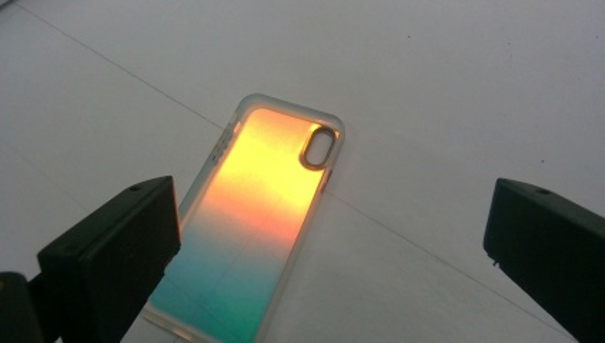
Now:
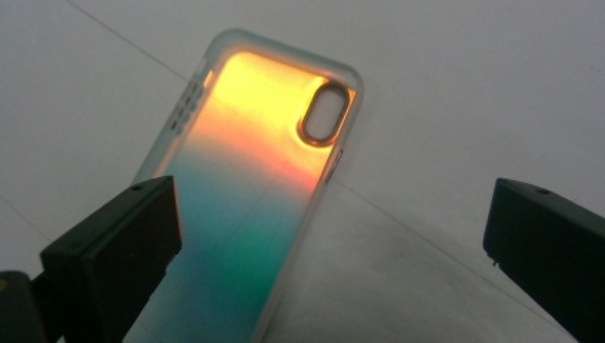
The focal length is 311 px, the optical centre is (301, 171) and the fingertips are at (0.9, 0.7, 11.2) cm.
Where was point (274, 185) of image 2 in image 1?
[283, 198]
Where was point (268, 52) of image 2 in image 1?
[278, 108]
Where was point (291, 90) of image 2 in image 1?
[295, 133]
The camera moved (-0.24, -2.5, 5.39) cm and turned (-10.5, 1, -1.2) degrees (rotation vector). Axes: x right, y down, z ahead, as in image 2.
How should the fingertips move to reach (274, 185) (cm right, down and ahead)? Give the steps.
Same point in image 1: (283, 198)
Lens distortion: small
Without the rotation = (283, 198) rotated by (10.5, -1, 1.2) degrees = (278, 140)
Shift in y = 140 - 185 = -45 px
Pixels from centre = 140 - 171 = -31 px
Depth = (focal length × move down - pixels from centre × move ahead) / shift = (311 × (-2.5) - (-31) × 5.39) / (-45) = (-777.5 - (-167.09)) / (-45) = -610.41 / (-45) = 13.6 cm
Right of the camera = (x - centre x) × depth / focal length = (274 - 301) × 13.6 / 311 = -1.2 cm
Down from the camera = (y - centre y) × depth / focal length = (185 - 171) × 13.6 / 311 = 0.6 cm
From the fingertips = (right, down, depth) - fingertips = (-1.2, 0.6, 13.6) - (0.9, 0.7, 11.2) = (-2.1, -0.1, 2.4) cm
Is that point where the fingertips would close? no
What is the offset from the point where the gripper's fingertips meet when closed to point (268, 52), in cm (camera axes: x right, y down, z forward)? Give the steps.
Same point in image 1: (278, 108)
Lens distortion: small
Without the rotation = (278, 108) rotated by (10.5, -1, 1.2) degrees = (273, 45)
Shift in y = 45 - 52 = -7 px, too small to triangulate
Estimated depth ≈ 15.2 cm
Right of the camera = (x - centre x) × depth / focal length = (268 - 301) × 15.2 / 311 = -1.6 cm
Down from the camera = (y - centre y) × depth / focal length = (52 - 171) × 15.2 / 311 = -5.8 cm
From the fingertips = (right, down, depth) - fingertips = (-1.6, -5.8, 15.2) - (0.9, 0.7, 11.2) = (-2.5, -6.5, 4.0) cm
Is that point where the fingertips would close? no
